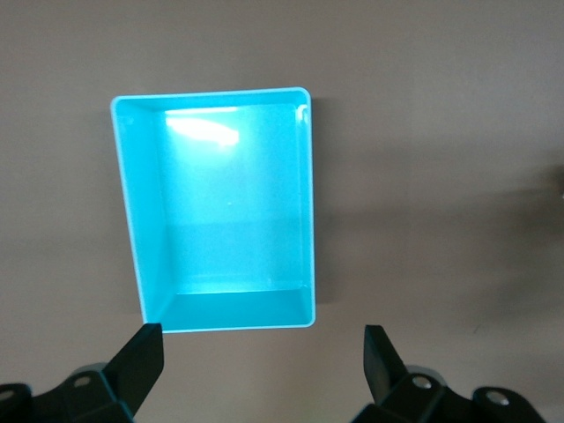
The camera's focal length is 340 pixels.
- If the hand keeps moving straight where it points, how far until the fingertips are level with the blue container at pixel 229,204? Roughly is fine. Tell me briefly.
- About 39 centimeters, forward only.
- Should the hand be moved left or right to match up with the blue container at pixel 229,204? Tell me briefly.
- Left!
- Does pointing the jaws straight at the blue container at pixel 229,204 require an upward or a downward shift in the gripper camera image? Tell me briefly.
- Shift up.
